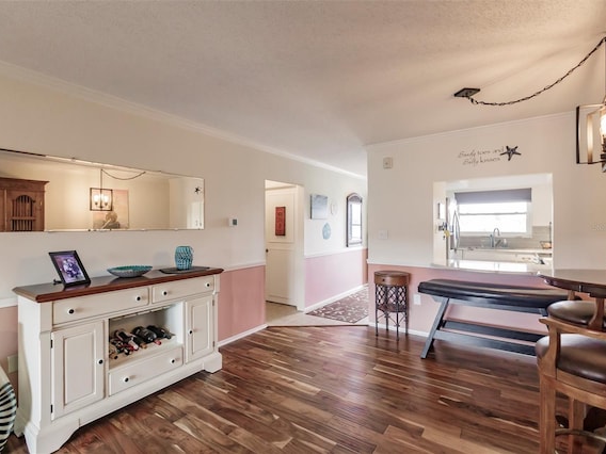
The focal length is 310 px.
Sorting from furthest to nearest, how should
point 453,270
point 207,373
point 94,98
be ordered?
point 453,270 > point 207,373 > point 94,98

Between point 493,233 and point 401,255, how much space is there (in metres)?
2.69

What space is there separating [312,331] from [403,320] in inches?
46.8

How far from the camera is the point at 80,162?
7.55 ft

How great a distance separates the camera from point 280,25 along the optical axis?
5.34 feet

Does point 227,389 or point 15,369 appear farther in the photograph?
point 227,389

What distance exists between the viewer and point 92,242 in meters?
2.35

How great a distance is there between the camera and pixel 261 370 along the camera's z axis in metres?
2.87

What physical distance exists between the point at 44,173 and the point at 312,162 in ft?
11.6

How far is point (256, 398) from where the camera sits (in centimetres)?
240

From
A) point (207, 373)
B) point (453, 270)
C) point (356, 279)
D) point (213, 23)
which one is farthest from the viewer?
point (356, 279)

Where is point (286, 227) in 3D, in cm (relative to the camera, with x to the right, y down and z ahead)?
(-29, 1, 518)

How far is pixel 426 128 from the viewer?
11.4ft

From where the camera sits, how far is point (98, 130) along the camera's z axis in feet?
7.91

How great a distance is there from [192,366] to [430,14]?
3.01 meters

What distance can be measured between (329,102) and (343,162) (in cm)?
251

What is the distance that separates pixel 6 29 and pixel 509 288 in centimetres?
428

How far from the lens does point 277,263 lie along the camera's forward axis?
5.33 metres

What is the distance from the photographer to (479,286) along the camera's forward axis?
3.22m

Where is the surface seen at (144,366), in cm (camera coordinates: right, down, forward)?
(-122, 107, 232)

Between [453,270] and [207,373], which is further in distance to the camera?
[453,270]

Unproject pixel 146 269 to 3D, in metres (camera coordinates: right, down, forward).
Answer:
(-1.30, 0.35, 2.49)
